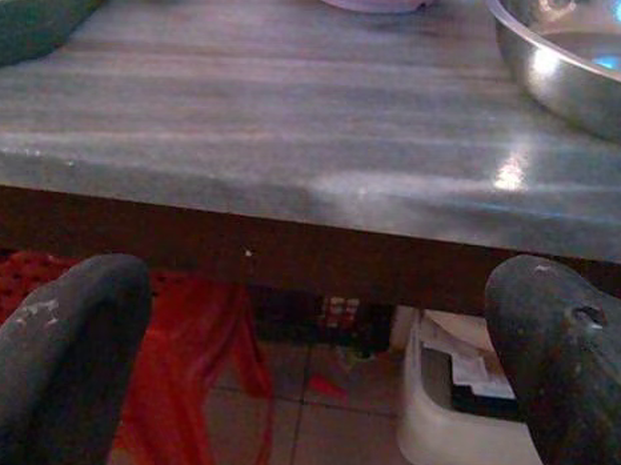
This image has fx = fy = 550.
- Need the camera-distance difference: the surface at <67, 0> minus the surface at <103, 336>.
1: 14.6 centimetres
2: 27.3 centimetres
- 1
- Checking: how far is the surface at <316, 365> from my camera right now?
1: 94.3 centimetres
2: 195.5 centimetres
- 1
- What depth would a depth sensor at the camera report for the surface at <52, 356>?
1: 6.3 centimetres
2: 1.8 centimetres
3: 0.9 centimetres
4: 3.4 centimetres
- 1
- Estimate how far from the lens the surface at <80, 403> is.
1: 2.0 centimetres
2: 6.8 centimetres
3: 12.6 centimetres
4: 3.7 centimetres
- 2
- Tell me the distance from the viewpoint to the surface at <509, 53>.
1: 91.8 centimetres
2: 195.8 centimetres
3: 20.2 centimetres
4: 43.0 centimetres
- 3
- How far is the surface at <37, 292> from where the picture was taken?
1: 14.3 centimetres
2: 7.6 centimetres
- 2
